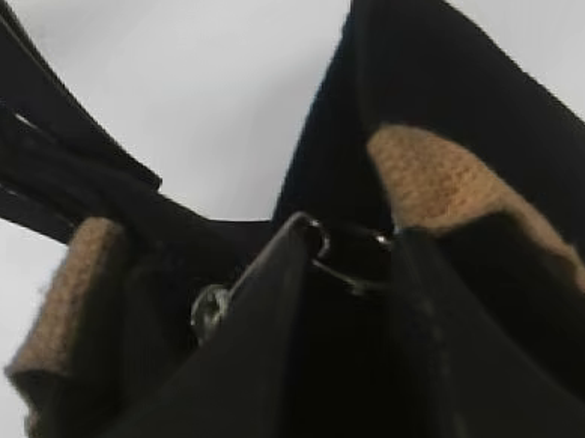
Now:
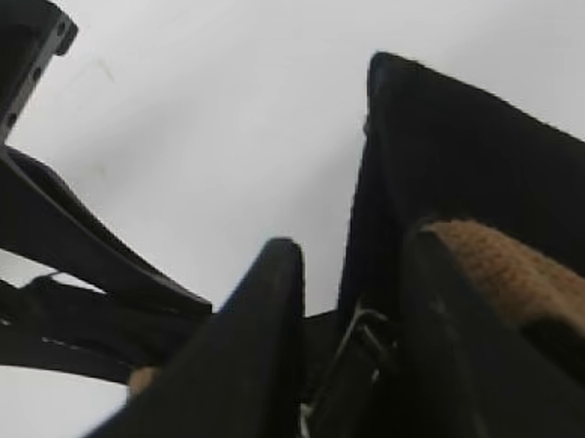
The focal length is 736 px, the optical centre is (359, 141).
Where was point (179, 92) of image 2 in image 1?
out of view
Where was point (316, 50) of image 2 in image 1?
out of view
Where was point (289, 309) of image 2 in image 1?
on the gripper
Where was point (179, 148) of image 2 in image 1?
[134, 27]
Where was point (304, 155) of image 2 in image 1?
[267, 62]
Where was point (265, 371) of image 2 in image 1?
on the gripper
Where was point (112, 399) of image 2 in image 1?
[17, 270]
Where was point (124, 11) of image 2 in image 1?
out of view
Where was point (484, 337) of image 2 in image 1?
on the gripper
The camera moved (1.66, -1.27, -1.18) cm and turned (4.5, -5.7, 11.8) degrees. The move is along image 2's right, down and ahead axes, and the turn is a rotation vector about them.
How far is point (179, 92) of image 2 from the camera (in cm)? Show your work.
Match in image 1: out of view, so can't triangulate
Depth ≈ 47.7 cm
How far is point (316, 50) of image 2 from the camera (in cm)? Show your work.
Match in image 1: out of view, so can't triangulate
Depth ≈ 43.7 cm
